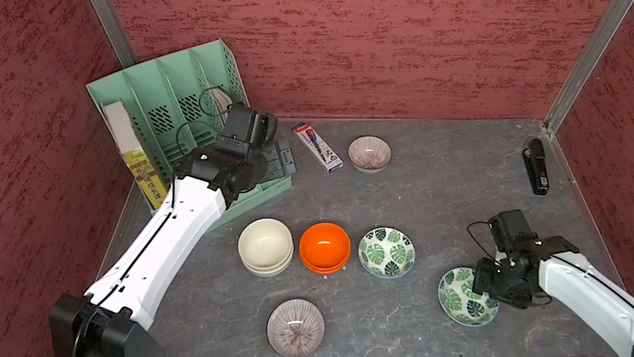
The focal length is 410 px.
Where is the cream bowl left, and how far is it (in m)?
(266, 245), 0.927 m
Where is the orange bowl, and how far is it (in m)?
(324, 249), 0.928 m
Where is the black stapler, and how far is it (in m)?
(534, 158), 1.133 m
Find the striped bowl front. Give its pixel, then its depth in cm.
(295, 328), 84.3 cm
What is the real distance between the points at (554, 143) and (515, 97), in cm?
20.1
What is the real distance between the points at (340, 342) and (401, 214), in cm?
34.1
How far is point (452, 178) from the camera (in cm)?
111.0
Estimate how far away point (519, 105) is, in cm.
123.2
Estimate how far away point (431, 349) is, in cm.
83.4
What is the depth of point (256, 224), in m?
0.906
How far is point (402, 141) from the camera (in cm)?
119.3
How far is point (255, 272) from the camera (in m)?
0.867
